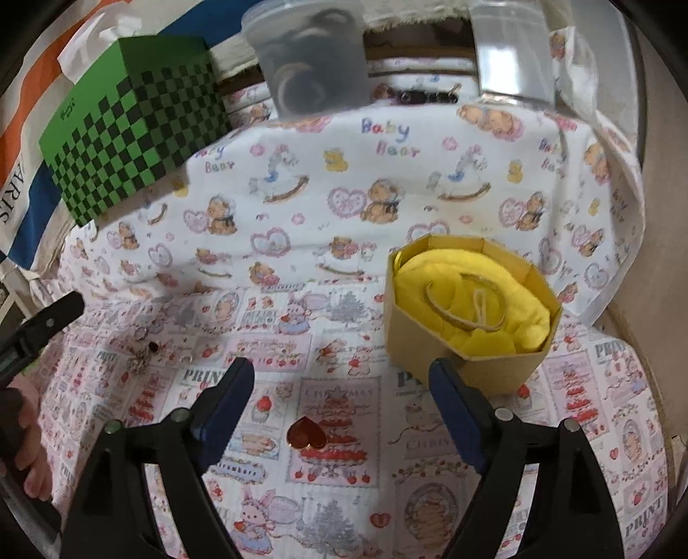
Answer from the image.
**Question:** Which is nearer to us in this shot, the point at [440, 126] or the point at [359, 169]?
**Answer:** The point at [440, 126].

**Question:** Which of these is closer to the viewer: the point at [353, 223] or the point at [370, 413]?
**Answer:** The point at [370, 413], it seems.

**Question:** Need depth of the point at [557, 317] from the camera.
**Answer:** 12.1 cm or so.

**Question:** Guess how far the point at [467, 327] is from the lens.
**Answer:** Maybe 14.1 cm.

**Question:** What's the camera depth reading for the point at [438, 100]?
**Answer:** Approximately 13.8 cm.

**Question:** How far is the point at [440, 126] located from the point at [370, 413]?
**Answer:** Roughly 18.1 cm.

